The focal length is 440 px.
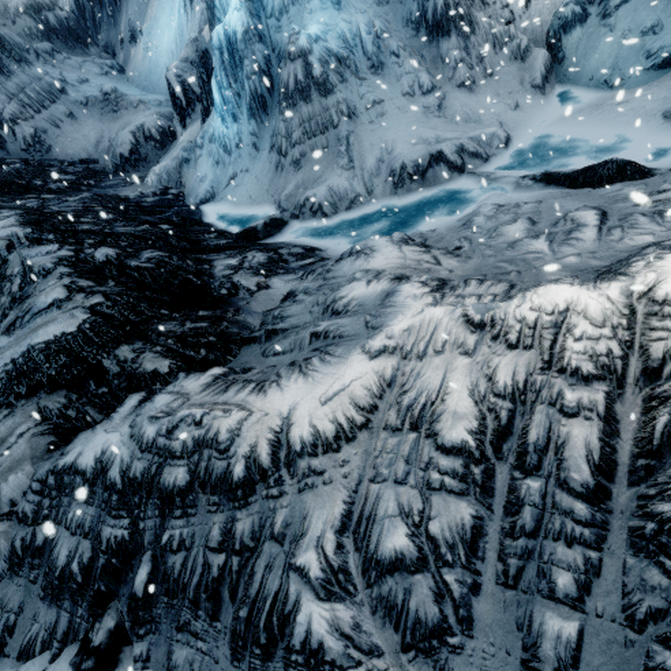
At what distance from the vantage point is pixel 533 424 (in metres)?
3.03

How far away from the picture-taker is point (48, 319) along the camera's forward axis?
5631 millimetres

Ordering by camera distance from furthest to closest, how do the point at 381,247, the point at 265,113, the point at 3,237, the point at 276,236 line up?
1. the point at 265,113
2. the point at 276,236
3. the point at 3,237
4. the point at 381,247

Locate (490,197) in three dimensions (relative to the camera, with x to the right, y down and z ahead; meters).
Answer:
(2.76, -2.44, 7.92)

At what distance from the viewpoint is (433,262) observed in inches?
221

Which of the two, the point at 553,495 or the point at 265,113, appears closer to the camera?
the point at 553,495

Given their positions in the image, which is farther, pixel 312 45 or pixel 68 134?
pixel 68 134

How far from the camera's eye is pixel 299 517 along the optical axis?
3351mm

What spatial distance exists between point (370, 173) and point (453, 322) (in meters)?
6.50

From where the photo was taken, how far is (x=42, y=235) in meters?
6.70

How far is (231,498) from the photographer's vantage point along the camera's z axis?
140 inches

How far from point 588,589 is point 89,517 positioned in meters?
4.13

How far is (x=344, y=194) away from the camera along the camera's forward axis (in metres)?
9.34

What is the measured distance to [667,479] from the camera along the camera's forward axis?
99.9 inches

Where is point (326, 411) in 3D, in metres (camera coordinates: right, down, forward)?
(-0.07, 0.65, 3.68)

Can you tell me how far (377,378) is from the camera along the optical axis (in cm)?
377

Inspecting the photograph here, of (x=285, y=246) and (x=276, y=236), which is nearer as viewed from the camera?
(x=285, y=246)

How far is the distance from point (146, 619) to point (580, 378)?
13.0ft

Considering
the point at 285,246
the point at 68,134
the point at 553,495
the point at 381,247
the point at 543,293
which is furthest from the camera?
the point at 68,134

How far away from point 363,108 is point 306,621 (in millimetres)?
10224

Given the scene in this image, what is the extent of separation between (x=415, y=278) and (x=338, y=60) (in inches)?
307

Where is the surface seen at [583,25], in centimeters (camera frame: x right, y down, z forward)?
(583, -727, 1072)

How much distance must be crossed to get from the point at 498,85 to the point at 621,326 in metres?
9.90
